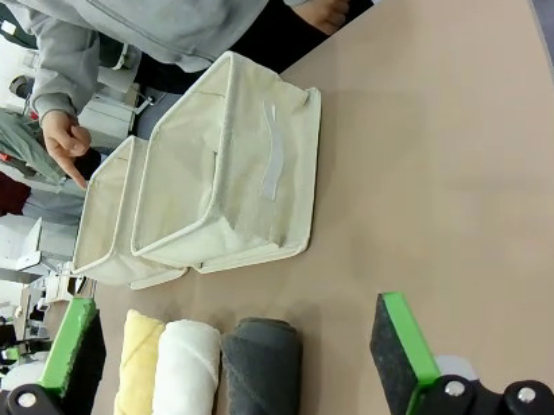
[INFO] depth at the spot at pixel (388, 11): 539mm
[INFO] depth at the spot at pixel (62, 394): 96mm
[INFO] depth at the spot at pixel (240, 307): 641mm
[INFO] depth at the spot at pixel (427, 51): 473mm
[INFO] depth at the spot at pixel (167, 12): 674mm
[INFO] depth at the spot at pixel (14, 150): 2674mm
